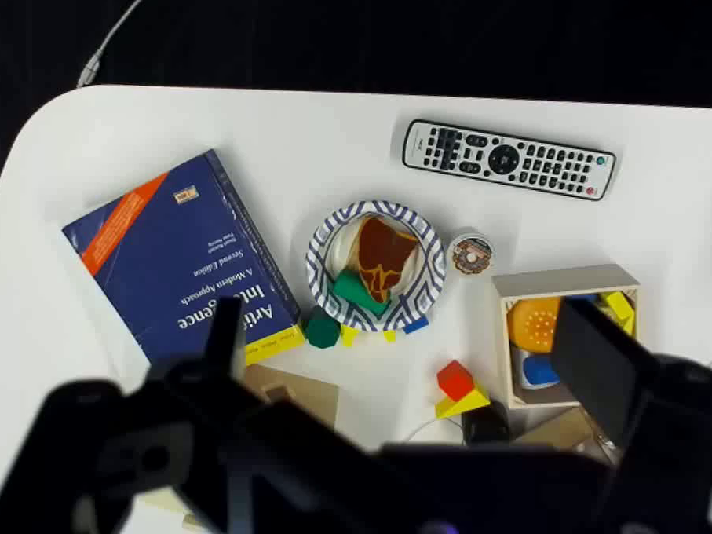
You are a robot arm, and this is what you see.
Grasp planning: width of the patterned bowl located at (418, 289)?
14.9 cm

Give an estimate of the distance between the patterned bowl located at (418, 289) and the book located at (169, 246).
27.8 cm

